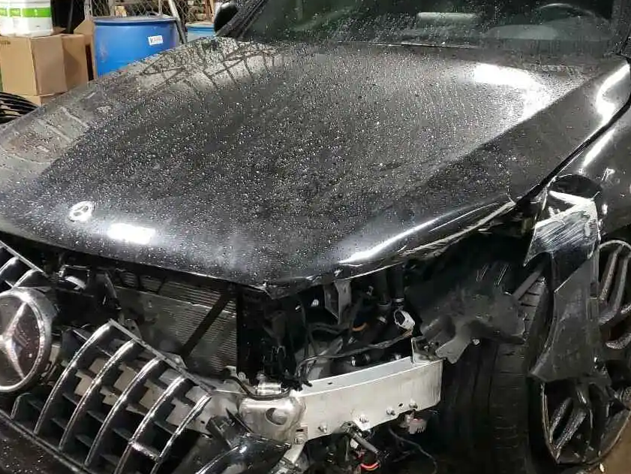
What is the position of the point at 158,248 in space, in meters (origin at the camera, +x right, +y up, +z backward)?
(-0.30, -0.02, -1.68)

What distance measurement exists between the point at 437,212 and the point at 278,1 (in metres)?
1.66

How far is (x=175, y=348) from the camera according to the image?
181 centimetres

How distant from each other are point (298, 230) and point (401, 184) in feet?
0.81

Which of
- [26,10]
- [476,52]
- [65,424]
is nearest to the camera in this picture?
[65,424]

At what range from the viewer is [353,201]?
1697 millimetres

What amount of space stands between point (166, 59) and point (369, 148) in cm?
111

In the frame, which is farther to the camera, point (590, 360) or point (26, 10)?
point (26, 10)

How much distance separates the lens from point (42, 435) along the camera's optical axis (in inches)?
70.8

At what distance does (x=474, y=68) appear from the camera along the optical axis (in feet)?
7.39

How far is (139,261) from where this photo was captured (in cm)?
168

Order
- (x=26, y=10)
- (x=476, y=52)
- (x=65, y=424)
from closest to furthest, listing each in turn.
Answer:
(x=65, y=424) < (x=476, y=52) < (x=26, y=10)

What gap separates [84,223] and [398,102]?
79 cm

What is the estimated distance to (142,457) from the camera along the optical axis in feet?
5.51

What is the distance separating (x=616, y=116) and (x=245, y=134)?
0.92 meters

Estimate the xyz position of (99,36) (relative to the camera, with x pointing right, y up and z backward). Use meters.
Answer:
(-1.36, 1.27, -5.57)

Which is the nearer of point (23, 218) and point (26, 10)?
point (23, 218)

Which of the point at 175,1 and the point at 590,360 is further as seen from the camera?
the point at 175,1

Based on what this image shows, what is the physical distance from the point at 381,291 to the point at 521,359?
37 centimetres

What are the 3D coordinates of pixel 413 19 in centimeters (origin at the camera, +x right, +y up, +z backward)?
(31, 67, -263)

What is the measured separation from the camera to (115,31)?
5482 millimetres

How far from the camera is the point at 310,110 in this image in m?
2.11

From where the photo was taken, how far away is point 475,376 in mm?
1897
